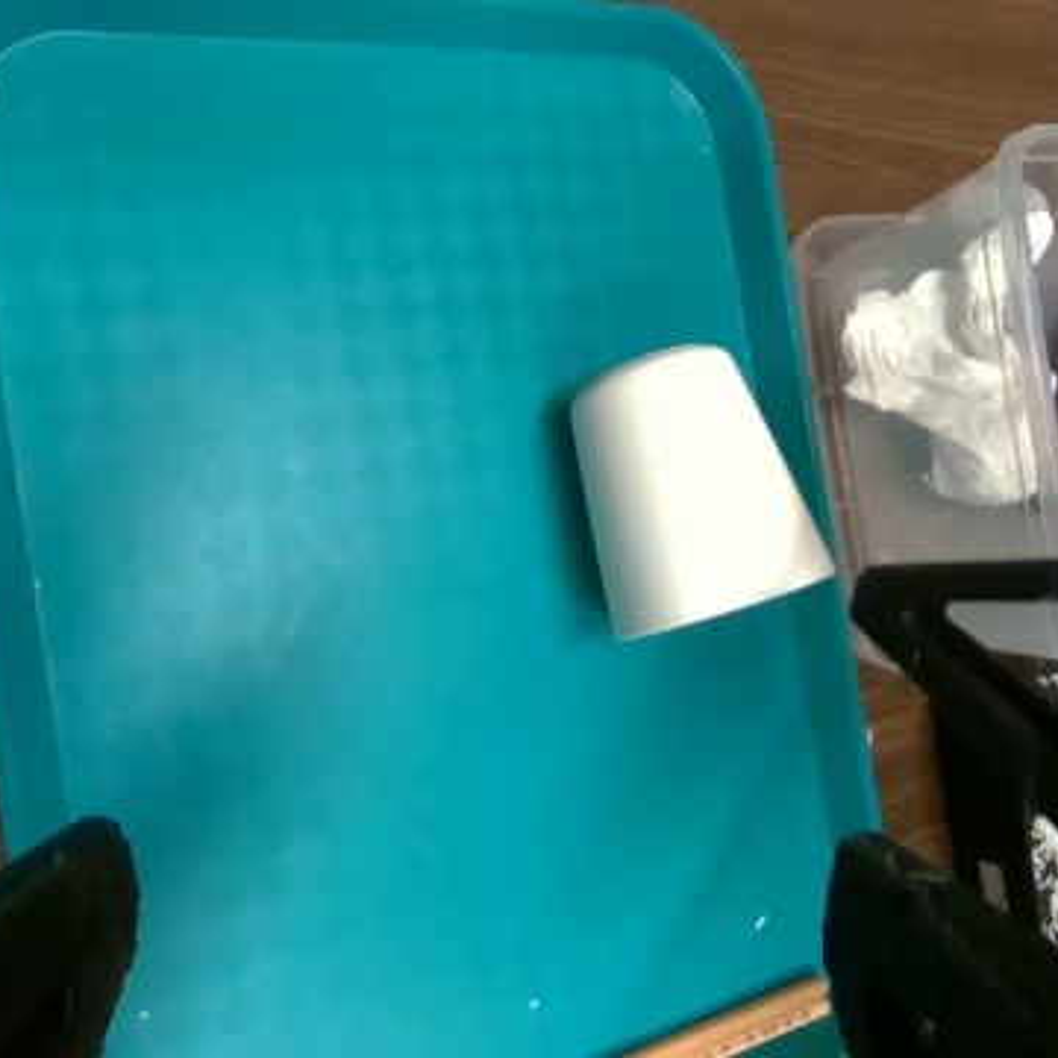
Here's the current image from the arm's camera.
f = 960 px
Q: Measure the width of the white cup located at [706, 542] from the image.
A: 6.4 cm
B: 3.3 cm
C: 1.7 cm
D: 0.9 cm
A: A: 6.4 cm
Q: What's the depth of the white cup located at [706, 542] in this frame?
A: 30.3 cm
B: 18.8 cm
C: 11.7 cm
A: A: 30.3 cm
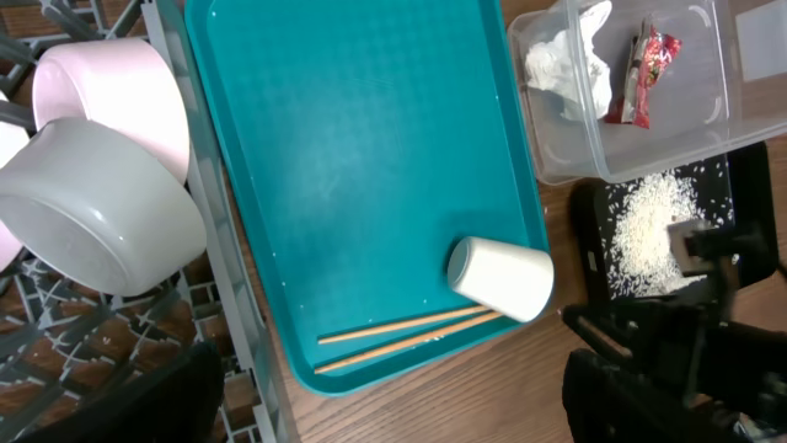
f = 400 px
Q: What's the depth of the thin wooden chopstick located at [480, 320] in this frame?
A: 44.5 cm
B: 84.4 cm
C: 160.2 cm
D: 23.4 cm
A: A: 44.5 cm
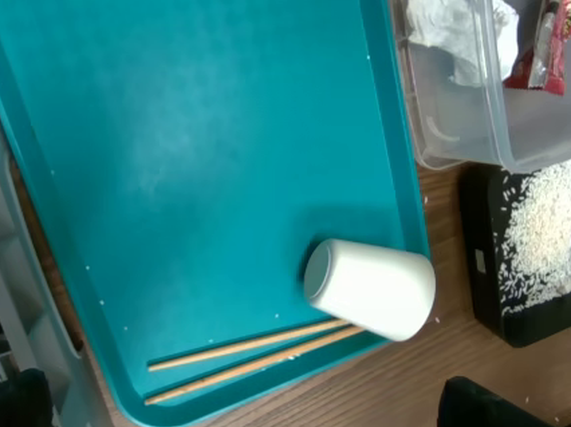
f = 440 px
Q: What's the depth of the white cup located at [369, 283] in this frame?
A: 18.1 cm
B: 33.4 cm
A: B: 33.4 cm
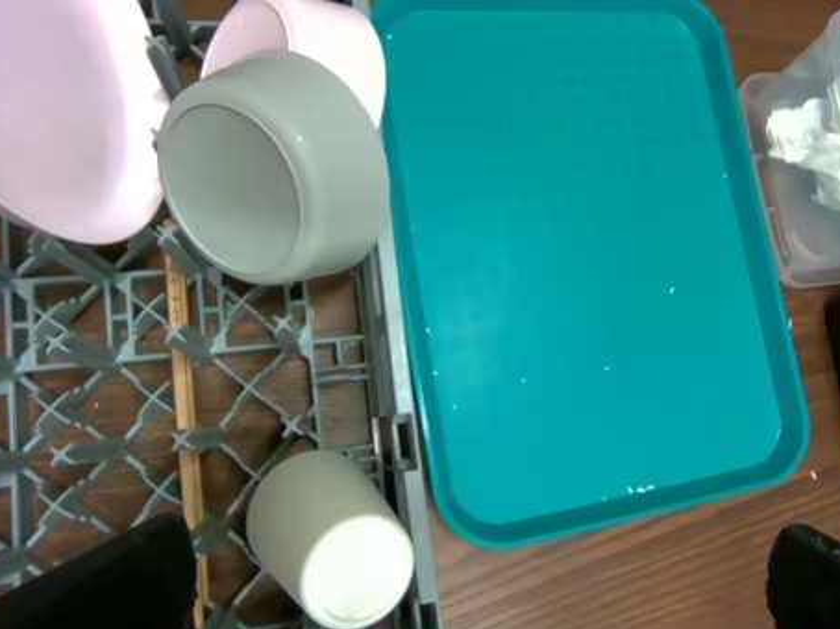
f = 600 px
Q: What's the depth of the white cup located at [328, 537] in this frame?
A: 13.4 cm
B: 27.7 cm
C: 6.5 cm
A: B: 27.7 cm
